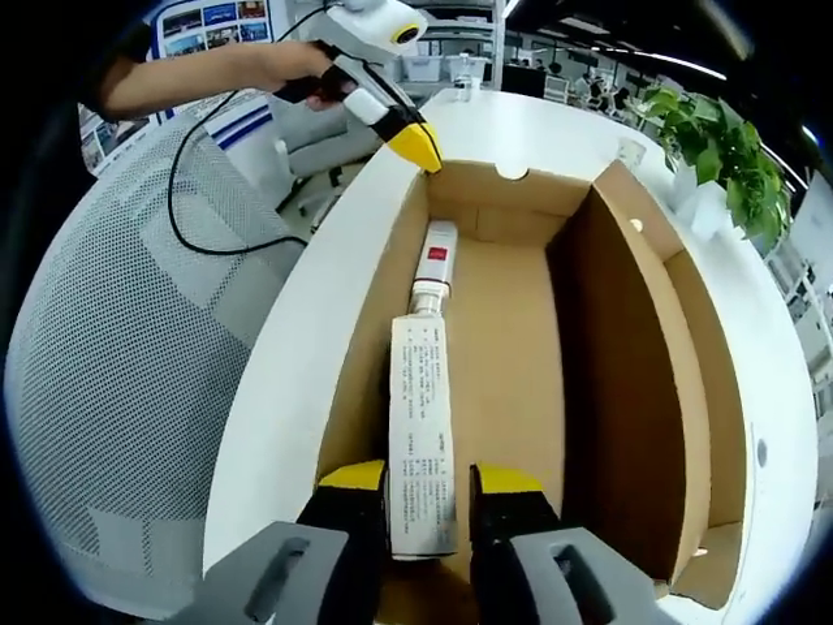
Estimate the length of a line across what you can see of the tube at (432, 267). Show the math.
Real size ≈ 2.6 cm
Edges: (418, 265), (452, 270)
Apparent size = √((452 − 418)² + (270 − 265)²) = 34 px
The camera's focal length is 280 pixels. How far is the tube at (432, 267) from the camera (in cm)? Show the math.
Depth = focal length × real size / apparent size = 280 × 2.6 / 34 = 21.4 cm
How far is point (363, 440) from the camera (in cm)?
12.8
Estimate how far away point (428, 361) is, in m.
0.135
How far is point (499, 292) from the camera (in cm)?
23.0
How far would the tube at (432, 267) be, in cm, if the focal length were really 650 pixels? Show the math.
Depth = focal length × real size / apparent size = 650 × 2.6 / 34 = 49.7 cm
